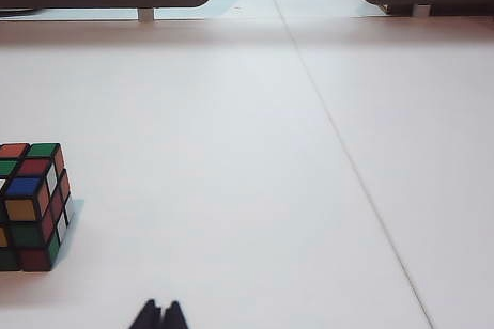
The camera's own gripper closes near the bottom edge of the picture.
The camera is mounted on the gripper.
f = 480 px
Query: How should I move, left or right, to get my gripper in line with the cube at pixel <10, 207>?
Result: Left.
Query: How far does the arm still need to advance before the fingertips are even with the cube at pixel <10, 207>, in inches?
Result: ~5.8 inches.
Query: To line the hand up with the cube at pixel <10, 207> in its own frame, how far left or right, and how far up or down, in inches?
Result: Left 4.2 inches, then down 3.8 inches.
